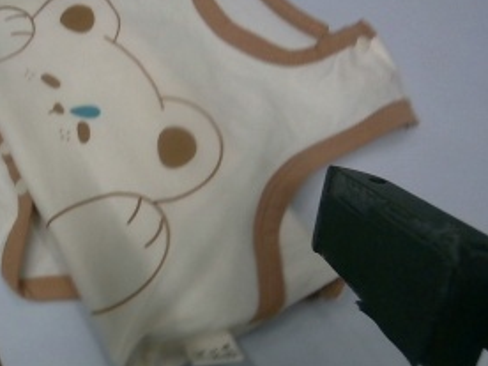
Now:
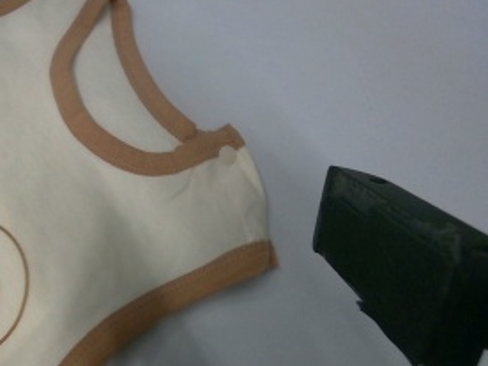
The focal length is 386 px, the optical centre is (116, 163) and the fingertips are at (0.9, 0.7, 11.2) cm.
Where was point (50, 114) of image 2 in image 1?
[200, 26]
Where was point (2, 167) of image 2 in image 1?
[174, 63]
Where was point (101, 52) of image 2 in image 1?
out of view
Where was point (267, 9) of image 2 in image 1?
out of view
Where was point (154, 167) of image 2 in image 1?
[299, 59]
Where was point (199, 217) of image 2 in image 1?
[347, 89]
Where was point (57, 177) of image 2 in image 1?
[219, 70]
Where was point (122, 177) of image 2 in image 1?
[273, 69]
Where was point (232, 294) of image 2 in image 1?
[386, 141]
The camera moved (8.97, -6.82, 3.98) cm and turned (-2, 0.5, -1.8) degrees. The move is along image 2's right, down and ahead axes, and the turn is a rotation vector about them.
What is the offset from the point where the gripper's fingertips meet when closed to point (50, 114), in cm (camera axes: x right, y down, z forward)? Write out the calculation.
Match in image 1: (200, 26)
Lens distortion: small
Without the rotation = (200, 26) rotated by (2, -0.5, 1.8) degrees = (202, 14)
Parallax in x = 202 - 50 = 152 px
Pixels from centre = 202 - 116 = 86 px
Depth = (focal length · move right - pixels from centre · move ahead) / parallax = (386 · 8.97 - 86 · 3.98) / 152 = (3462.42 - 342.28) / 152 = 3120.14 / 152 = 20.5 cm
Right of the camera = (x - centre x) · depth / focal length = (50 - 116) · 20.5 / 386 = -3.5 cm
Down from the camera = (y - centre y) · depth / focal length = (114 - 163) · 20.5 / 386 = -2.6 cm
Offset = (right, down, depth) - fingertips = (-3.5, -2.6, 20.5) - (0.9, 0.7, 11.2) = (-4.4, -3.3, 9.3) cm
Between the fingers? no
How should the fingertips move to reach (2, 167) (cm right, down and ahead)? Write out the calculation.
Match in image 1: (174, 63)
Lens distortion: small
Without the rotation = (174, 63) rotated by (2, -0.5, 1.8) degrees = (174, 50)
Parallax in x = 174 - 2 = 172 px
Pixels from centre = 174 - 116 = 58 px
Depth = (focal length · move right - pixels from centre · move ahead) / parallax = (386 · 8.97 - 58 · 3.98) / 172 = (3462.42 - 230.84) / 172 = 3231.58 / 172 = 18.8 cm
Right of the camera = (x - centre x) · depth / focal length = (2 - 116) · 18.8 / 386 = -5.6 cm
Down from the camera = (y - centre y) · depth / focal length = (167 - 163) · 18.8 / 386 = 0.2 cm
Offset = (right, down, depth) - fingertips = (-5.6, 0.2, 18.8) - (0.9, 0.7, 11.2) = (-6.5, -0.5, 7.6) cm
Between the fingers? no
